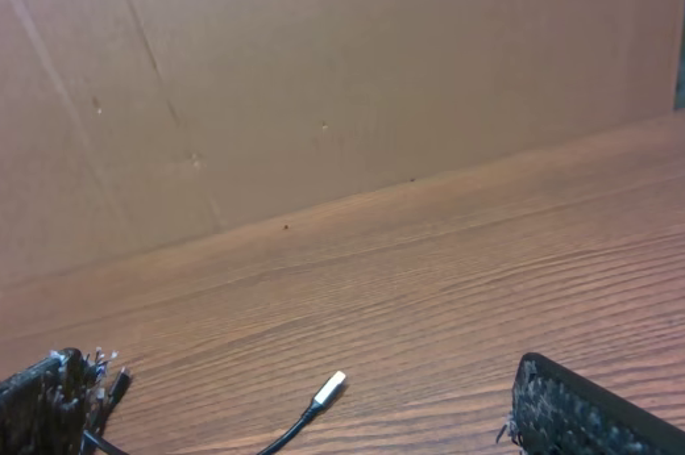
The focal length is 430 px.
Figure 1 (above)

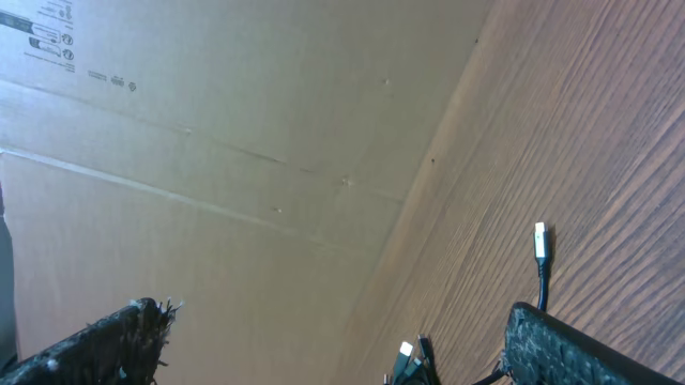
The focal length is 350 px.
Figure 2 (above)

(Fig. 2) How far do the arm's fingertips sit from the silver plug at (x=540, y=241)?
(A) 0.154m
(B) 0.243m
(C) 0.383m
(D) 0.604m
(B) 0.243m

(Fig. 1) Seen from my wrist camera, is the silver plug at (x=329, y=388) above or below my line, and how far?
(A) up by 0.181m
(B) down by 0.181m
(B) down by 0.181m

